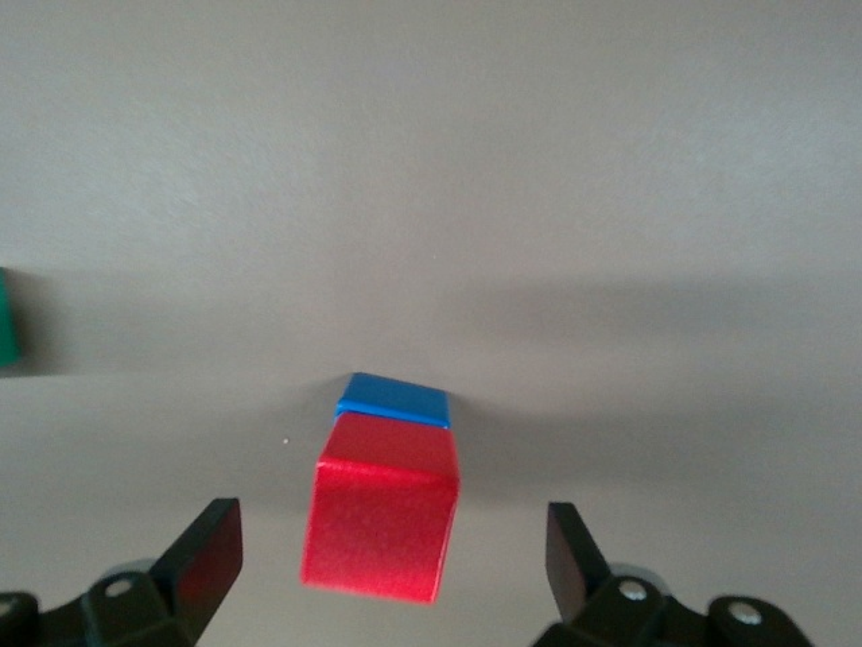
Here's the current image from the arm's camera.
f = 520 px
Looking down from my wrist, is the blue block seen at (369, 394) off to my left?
Yes.
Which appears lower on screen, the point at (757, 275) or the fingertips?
The fingertips.
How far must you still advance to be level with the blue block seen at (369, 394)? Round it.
0.08 meters.
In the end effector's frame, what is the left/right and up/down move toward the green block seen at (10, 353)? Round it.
0.20 meters left; 0.03 meters up.
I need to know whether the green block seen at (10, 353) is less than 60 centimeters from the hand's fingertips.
Yes.
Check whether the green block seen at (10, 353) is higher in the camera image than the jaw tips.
Yes.
